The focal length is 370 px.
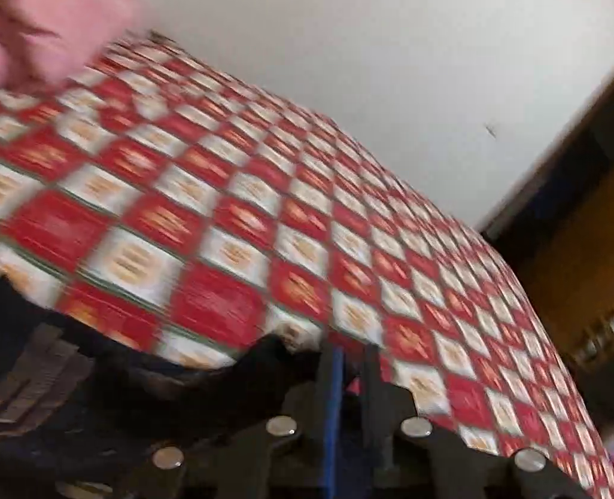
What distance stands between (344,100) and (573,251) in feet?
6.819

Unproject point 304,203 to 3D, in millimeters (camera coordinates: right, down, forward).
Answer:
(-4, -78, 618)

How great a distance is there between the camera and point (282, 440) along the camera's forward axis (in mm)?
72

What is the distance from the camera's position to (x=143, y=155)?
0.442 metres

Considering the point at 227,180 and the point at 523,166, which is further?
the point at 523,166

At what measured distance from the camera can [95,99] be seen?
1.512 feet

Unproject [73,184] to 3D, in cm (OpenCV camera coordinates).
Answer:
(-25.0, -7.0, 32.9)

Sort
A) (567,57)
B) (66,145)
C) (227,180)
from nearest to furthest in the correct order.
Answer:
(66,145) < (227,180) < (567,57)

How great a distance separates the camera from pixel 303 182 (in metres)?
0.683

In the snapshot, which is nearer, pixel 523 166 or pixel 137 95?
pixel 137 95

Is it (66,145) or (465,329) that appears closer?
(66,145)

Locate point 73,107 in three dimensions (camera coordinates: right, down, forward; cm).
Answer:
(-33.4, -19.8, 41.2)

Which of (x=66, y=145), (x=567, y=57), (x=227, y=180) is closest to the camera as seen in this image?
(x=66, y=145)

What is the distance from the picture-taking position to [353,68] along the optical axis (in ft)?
5.156

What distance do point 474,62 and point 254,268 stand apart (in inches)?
68.77

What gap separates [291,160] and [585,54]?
2.016 m

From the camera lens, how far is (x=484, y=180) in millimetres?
1963

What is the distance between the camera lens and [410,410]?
81mm

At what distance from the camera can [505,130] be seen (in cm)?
177.5

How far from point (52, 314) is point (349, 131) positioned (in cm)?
171.6

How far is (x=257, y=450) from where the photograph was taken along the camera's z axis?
0.069 meters

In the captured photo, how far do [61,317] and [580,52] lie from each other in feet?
7.954

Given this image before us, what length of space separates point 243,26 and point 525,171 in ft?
5.876
